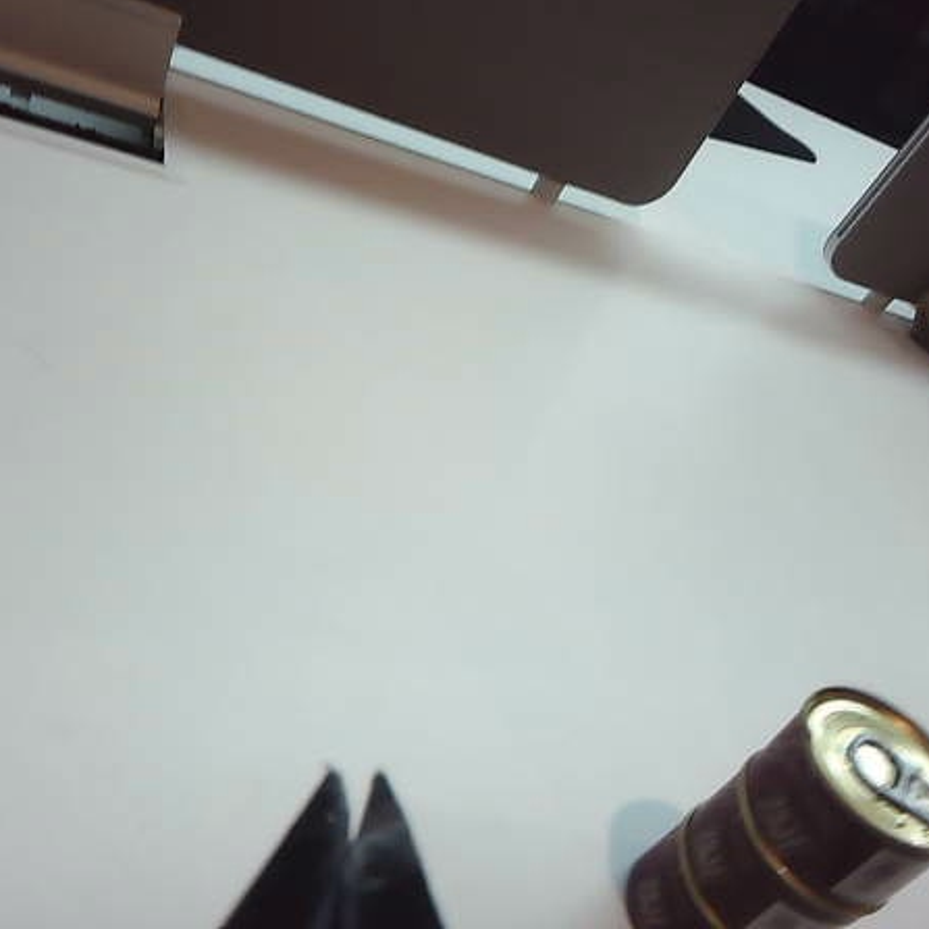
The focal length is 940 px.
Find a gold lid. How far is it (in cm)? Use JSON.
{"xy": [888, 772], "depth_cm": 27.4}
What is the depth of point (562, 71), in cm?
69.3
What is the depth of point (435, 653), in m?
0.37
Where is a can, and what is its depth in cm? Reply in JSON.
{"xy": [855, 799], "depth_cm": 26.0}
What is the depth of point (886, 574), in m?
0.58
